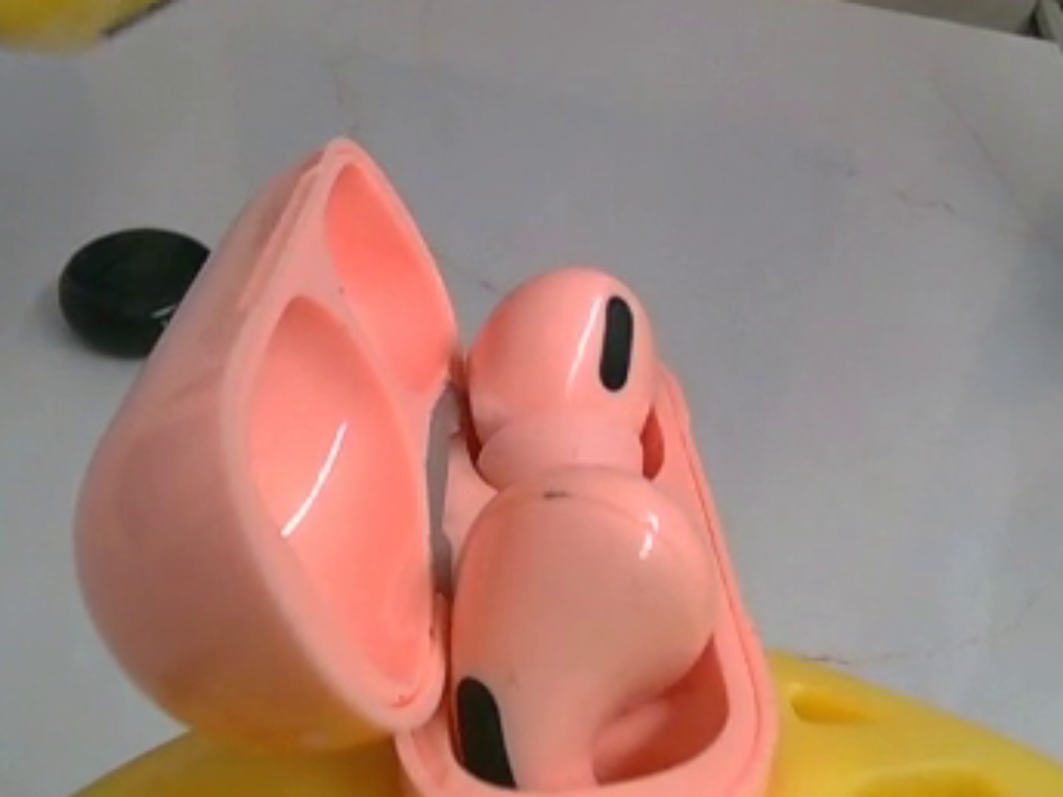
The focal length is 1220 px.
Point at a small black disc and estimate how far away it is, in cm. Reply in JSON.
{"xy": [131, 288], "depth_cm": 36.6}
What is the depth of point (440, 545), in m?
0.076
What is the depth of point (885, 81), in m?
0.584
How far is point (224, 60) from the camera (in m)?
0.523
